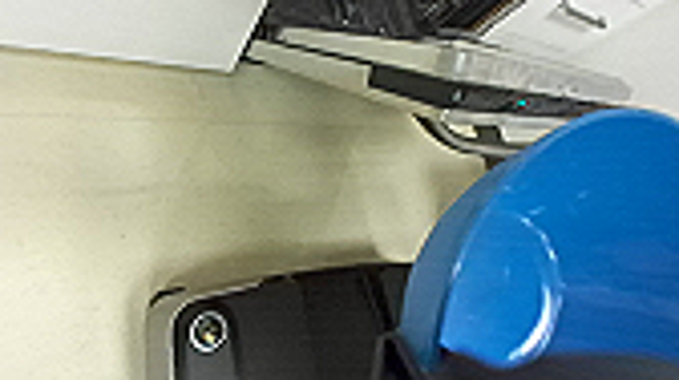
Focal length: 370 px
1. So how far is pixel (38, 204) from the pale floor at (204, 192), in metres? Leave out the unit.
0.324
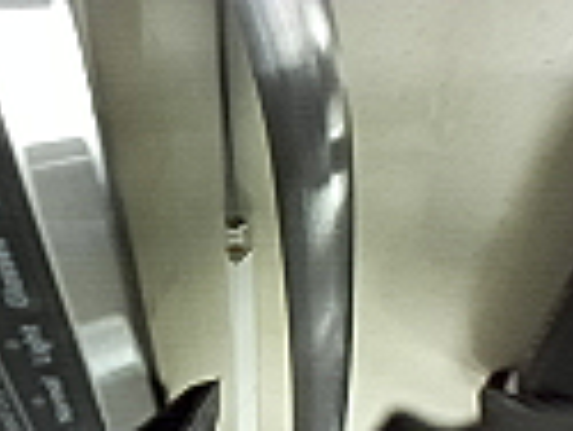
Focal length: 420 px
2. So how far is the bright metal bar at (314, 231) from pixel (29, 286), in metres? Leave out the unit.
0.112
